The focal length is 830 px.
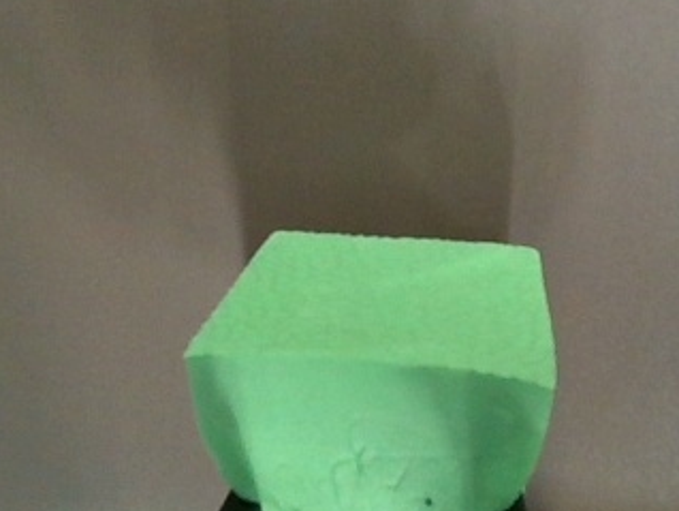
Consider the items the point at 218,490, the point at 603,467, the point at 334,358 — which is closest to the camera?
the point at 334,358

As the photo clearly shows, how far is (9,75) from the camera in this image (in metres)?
0.225

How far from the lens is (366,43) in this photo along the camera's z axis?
199 mm

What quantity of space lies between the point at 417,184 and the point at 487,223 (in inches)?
0.80

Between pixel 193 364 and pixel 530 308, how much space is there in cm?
6.0

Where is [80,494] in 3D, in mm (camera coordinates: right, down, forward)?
(-81, 76, 273)

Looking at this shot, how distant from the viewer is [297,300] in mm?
154

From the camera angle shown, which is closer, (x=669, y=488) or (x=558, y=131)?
(x=558, y=131)

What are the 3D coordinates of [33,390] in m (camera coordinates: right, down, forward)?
(-0.092, 0.041, 0.261)

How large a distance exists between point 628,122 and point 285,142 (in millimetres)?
85

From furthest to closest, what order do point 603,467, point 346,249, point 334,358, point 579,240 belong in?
point 603,467
point 579,240
point 346,249
point 334,358

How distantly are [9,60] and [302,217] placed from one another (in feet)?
0.281

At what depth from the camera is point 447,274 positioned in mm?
165

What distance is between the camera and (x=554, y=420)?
223 millimetres

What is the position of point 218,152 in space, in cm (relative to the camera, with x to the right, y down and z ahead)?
(-3.1, -2.7, 21.8)

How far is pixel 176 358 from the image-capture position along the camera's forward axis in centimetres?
24.4

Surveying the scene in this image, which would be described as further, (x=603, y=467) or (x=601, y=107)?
(x=603, y=467)

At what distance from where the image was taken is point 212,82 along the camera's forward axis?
8.33 inches

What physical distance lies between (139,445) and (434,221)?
118 millimetres

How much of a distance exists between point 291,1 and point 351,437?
11.0cm

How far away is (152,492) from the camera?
265 millimetres

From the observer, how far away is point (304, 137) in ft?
0.692

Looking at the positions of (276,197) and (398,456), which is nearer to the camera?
(398,456)
